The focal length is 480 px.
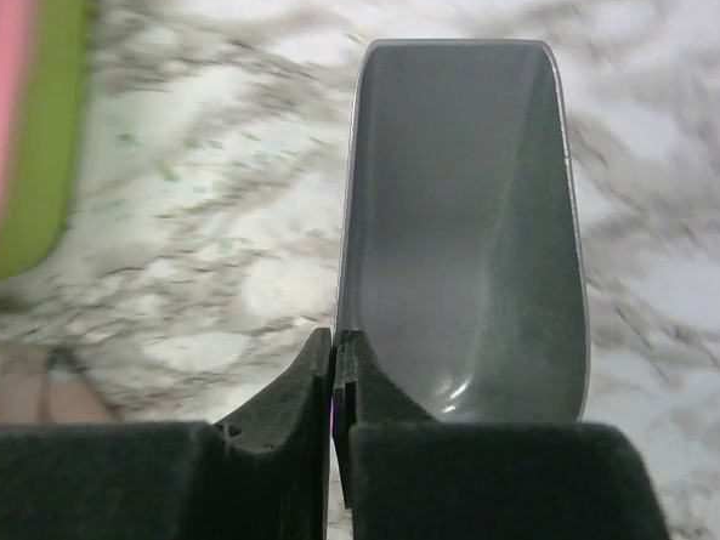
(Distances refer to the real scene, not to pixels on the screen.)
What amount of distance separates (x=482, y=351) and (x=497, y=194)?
52 mm

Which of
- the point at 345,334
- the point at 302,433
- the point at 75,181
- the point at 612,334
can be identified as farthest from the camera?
the point at 75,181

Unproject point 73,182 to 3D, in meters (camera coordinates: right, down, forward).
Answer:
(-0.209, -0.064, 0.347)

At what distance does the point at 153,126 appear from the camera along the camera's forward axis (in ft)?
1.120

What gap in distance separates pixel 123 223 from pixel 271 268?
117 millimetres

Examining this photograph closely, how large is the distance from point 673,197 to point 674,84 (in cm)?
6.7

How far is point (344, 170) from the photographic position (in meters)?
0.308

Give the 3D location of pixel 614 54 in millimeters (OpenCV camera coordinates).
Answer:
(152, -129, 284)

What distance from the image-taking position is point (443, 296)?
0.159 metres

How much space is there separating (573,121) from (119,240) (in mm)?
308

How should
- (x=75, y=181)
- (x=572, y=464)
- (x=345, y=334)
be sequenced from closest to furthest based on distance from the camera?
(x=572, y=464)
(x=345, y=334)
(x=75, y=181)

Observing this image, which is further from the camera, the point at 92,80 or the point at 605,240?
the point at 92,80

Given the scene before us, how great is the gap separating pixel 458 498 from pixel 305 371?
78 millimetres

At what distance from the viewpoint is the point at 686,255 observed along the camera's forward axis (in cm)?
26.2

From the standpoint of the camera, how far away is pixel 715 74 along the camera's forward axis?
0.891 feet

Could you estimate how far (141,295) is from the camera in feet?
1.067

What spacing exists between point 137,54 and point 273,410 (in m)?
0.358

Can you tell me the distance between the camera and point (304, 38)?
0.327 metres

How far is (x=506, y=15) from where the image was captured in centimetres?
30.1

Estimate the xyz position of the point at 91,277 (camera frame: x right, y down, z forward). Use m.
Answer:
(-0.189, 0.005, 0.335)

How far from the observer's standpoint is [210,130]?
0.332 m

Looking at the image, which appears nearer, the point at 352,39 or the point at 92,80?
the point at 352,39

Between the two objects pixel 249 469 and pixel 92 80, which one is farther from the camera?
pixel 92 80
